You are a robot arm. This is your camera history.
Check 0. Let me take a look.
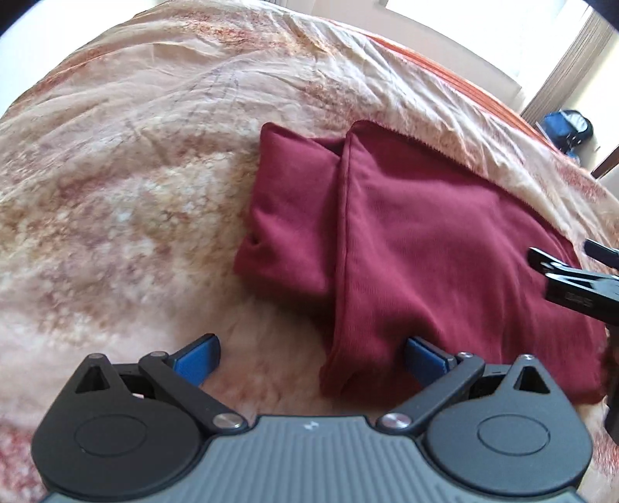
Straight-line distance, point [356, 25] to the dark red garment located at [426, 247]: 251.0 cm.
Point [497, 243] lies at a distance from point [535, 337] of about 9.7 cm.
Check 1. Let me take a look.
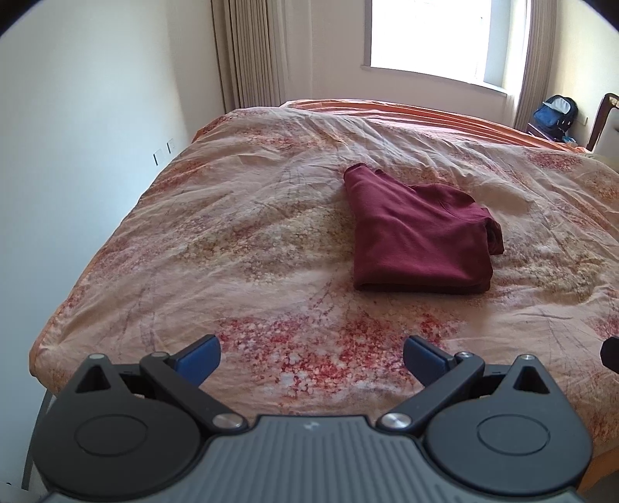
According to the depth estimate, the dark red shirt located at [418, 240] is 37.6 cm from the camera.
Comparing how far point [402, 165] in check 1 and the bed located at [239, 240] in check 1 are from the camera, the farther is point [402, 165] in check 1.
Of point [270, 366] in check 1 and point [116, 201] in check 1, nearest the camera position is point [270, 366] in check 1.
